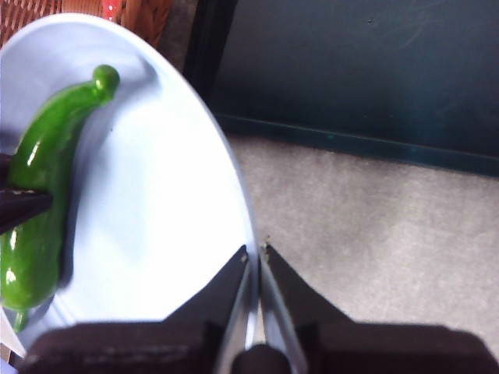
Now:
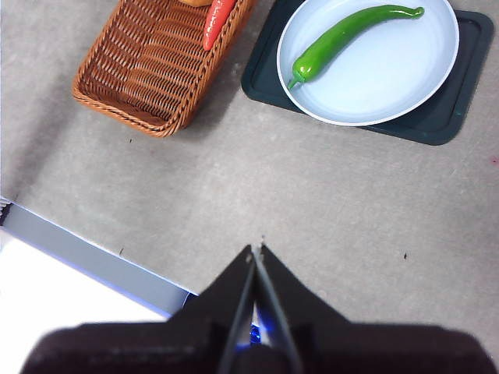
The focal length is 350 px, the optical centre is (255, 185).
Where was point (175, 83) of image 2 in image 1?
hidden
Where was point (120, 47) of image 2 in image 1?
hidden
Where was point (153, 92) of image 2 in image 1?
hidden
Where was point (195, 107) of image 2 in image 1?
hidden
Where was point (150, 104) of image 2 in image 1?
hidden
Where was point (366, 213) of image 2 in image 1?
hidden
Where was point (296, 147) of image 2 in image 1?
[284, 208]
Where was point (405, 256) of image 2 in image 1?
out of view
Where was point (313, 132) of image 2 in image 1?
[310, 177]
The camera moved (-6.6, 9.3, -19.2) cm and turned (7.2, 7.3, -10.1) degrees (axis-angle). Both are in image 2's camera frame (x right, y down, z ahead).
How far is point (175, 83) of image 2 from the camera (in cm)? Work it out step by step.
In image 1: hidden, so can't triangulate
Estimated depth ≈ 49.6 cm
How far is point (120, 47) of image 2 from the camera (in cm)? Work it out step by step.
In image 1: hidden, so can't triangulate
Estimated depth ≈ 51.3 cm
